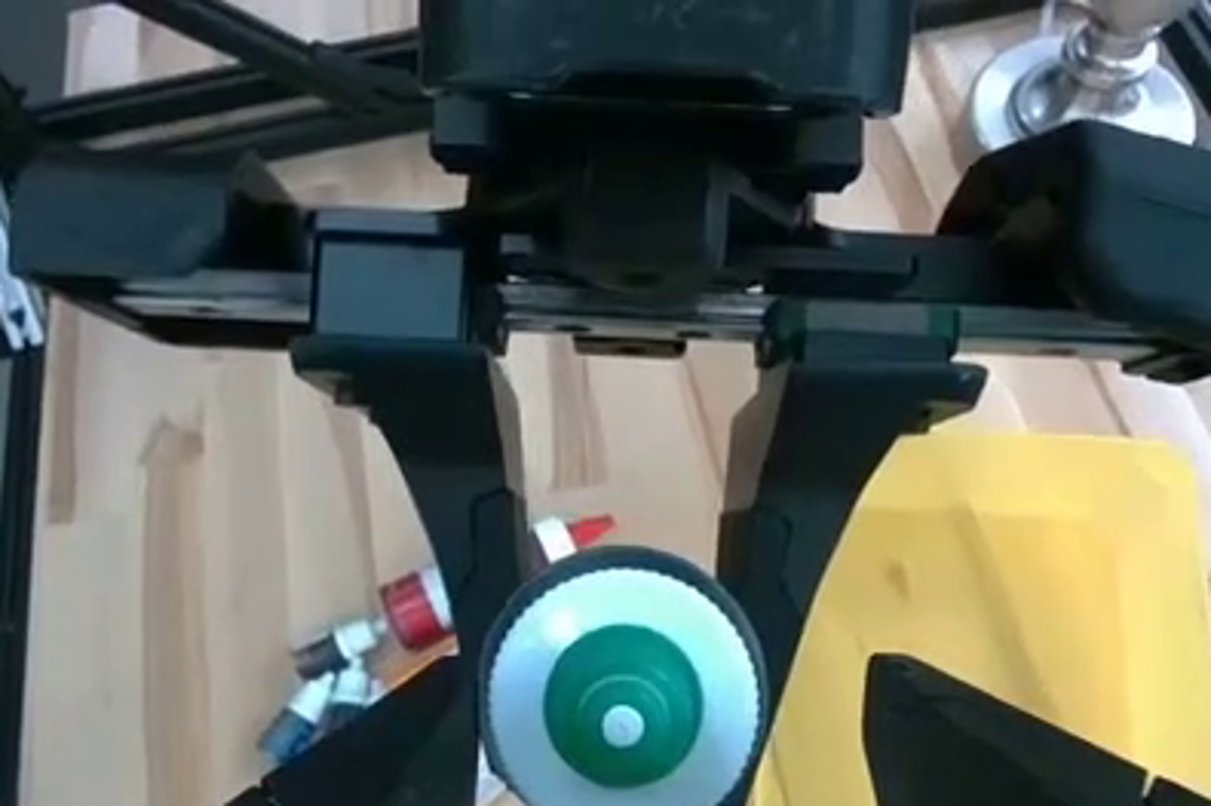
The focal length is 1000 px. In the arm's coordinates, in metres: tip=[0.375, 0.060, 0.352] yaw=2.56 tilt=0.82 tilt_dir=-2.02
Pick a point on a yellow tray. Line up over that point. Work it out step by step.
Yellow tray: pixel (1016, 574)
Spot straight below the gripper: (693, 706)
Error right in the image ≈ 0.148 m
Error up in the image ≈ 0.169 m
Image right, in the arm's axes = (cos(yaw), sin(yaw)) = (cos(2.56), sin(2.56)) = (-0.836, 0.549)
Image up, in the arm's axes = (-sin(yaw), cos(yaw)) = (-0.549, -0.836)
Move = error right · image right + error up · image up = 0.148 · (-0.836, 0.549) + 0.169 · (-0.549, -0.836) = (-0.217, -0.060) m
New position = tip + move = (0.375, 0.060) + (-0.217, -0.060) = (0.158, 0.000) m
Length of the move = √((-0.217)² + (-0.060)²) = 0.225 m
Lined up to begin with (within 0.02 m)? 0.225 ≥ 0.02, so no
